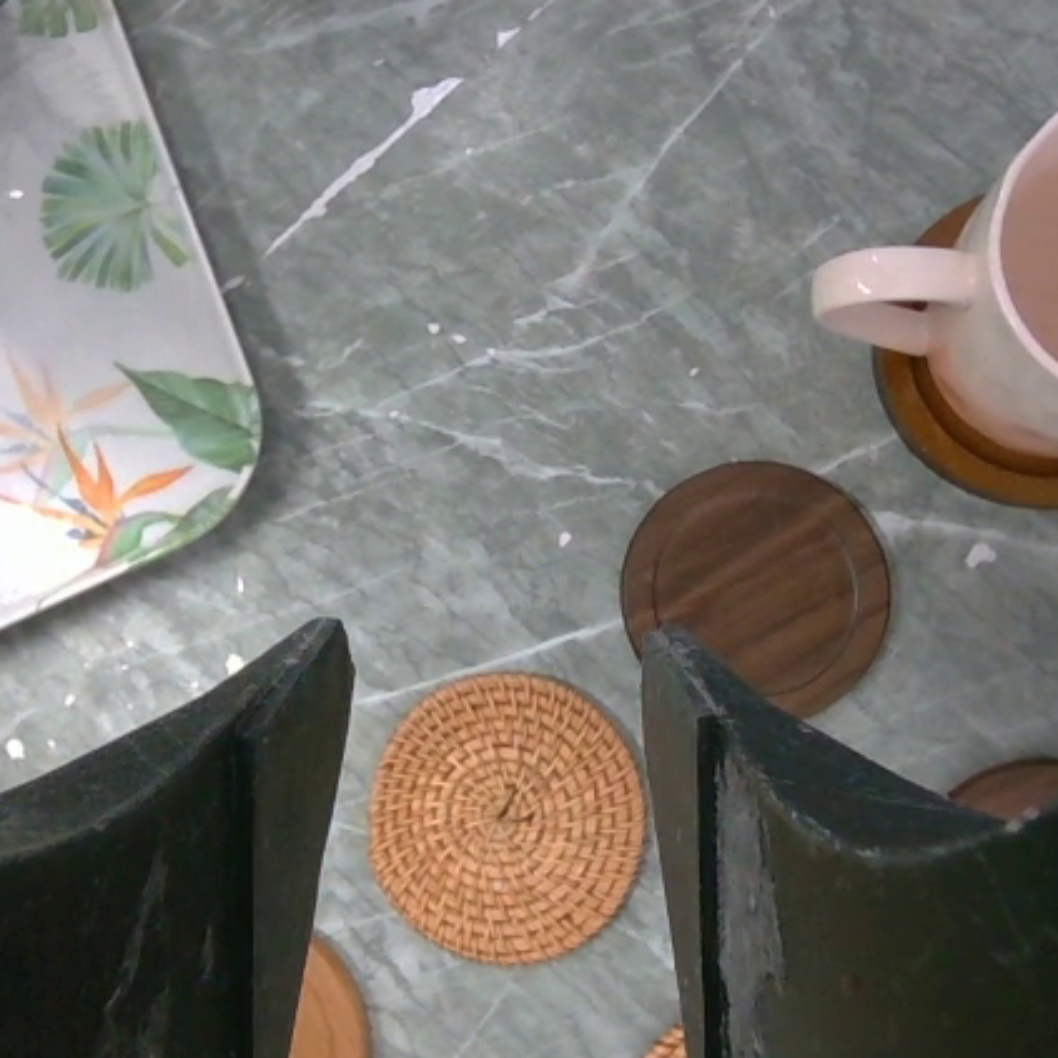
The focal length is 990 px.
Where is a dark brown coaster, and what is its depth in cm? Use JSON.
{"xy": [996, 472], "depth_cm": 32.3}
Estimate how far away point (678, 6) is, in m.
0.368
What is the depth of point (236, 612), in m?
0.368
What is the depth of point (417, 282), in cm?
37.1
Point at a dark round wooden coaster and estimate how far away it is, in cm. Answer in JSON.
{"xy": [755, 555], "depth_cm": 33.7}
